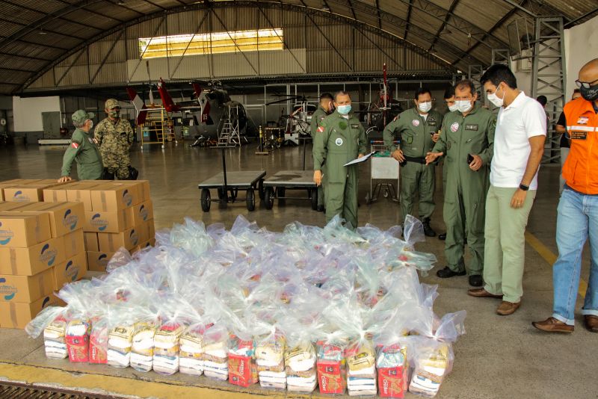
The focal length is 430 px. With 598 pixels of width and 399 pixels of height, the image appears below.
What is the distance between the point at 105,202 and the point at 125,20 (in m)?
25.2

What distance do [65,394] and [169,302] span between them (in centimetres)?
67

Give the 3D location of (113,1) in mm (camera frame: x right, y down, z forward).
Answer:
(-9217, -9847, 21266)

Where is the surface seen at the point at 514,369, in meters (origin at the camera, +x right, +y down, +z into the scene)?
(1.17, 0.92, 2.32)

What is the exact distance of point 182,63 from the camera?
2469 centimetres

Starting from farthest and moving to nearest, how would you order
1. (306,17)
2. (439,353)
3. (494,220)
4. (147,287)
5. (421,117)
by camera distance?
(306,17) → (421,117) → (494,220) → (147,287) → (439,353)

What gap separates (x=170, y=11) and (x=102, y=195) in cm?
2427

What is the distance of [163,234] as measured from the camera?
11.6 ft

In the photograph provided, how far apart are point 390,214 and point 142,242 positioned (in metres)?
3.68

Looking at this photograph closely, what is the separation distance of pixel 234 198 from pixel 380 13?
13.4 metres

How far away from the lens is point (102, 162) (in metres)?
4.78

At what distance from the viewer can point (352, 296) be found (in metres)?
2.33

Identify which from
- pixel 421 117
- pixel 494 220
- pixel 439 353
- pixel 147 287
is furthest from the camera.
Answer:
pixel 421 117

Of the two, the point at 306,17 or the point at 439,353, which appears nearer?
the point at 439,353

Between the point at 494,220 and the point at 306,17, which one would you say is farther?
the point at 306,17

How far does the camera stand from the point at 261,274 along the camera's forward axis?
105 inches

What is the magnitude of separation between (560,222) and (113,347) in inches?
108

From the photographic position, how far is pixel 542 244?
15.3 ft

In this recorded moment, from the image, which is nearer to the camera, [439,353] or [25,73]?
[439,353]

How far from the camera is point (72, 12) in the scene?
70.1ft

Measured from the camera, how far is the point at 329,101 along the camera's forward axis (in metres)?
6.21

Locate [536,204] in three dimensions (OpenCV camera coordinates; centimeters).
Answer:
(371, 8, 670)

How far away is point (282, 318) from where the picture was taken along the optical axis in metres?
2.21
